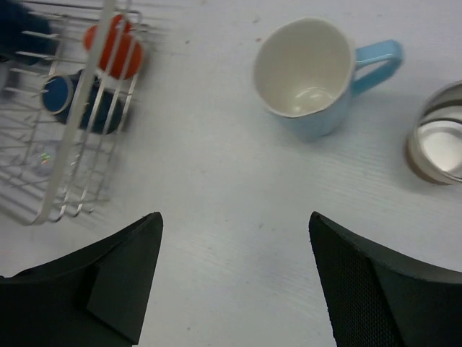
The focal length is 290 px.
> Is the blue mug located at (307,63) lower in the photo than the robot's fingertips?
No
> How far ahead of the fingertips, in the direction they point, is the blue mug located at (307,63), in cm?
16.8 cm
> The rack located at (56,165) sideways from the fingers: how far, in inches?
Left by 7.8 in
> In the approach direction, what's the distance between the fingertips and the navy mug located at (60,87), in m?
0.207 m
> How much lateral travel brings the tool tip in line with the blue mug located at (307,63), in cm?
Right by 6.7 cm
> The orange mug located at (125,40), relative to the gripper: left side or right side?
Left
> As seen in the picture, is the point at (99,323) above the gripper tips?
No
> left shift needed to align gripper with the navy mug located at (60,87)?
Yes
